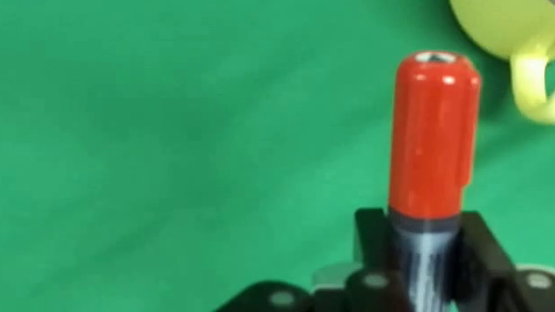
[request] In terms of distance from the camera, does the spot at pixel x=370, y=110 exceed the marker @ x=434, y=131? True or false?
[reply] True.
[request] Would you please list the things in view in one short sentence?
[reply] A red and silver marker-like object, a yellow cup, a dark gripper and a green cloth are in view.
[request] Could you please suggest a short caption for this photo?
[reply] Red-capped marker above green cloth
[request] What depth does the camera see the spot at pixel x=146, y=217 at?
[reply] Around 31.3 cm.
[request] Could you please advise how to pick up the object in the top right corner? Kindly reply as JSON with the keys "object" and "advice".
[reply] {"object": "yellow cup", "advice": "Grasp it gently by the handle or rim and keep it upright."}
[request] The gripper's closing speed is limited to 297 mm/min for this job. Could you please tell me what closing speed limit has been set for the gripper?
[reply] 297 mm/min
